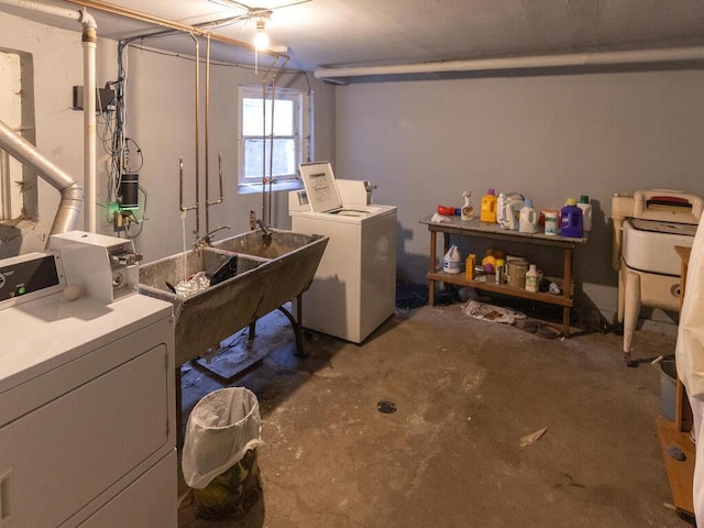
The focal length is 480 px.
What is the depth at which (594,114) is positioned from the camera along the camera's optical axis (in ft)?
12.3

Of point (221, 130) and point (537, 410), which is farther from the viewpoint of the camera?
point (221, 130)

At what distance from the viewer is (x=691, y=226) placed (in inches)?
126

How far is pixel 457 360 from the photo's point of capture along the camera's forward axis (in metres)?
3.22

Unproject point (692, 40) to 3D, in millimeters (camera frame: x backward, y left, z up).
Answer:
(-3145, -2223, 1462)

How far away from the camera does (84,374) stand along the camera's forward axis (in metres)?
1.24

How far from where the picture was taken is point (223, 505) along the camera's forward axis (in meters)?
1.85

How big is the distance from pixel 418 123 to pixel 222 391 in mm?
3336

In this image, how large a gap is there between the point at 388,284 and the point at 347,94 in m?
2.25

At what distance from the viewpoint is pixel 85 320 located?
1368mm

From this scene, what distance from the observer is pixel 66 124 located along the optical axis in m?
2.96

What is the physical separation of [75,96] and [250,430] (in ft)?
7.77

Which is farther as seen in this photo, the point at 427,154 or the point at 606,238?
the point at 427,154

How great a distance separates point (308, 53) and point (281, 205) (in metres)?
1.40

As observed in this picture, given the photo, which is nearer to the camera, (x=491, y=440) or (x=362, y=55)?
(x=491, y=440)

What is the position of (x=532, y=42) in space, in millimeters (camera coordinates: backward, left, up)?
(-3305, -1242, 1521)

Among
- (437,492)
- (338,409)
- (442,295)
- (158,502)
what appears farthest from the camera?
(442,295)

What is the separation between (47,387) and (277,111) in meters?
3.86

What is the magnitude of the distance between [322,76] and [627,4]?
2620mm

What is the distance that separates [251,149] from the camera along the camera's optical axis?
4.35 metres

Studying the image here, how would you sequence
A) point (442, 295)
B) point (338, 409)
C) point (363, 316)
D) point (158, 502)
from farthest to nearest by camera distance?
1. point (442, 295)
2. point (363, 316)
3. point (338, 409)
4. point (158, 502)

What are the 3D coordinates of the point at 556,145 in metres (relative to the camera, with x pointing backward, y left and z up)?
(-3.93, -1.67, 0.97)

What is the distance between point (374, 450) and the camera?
2289 millimetres
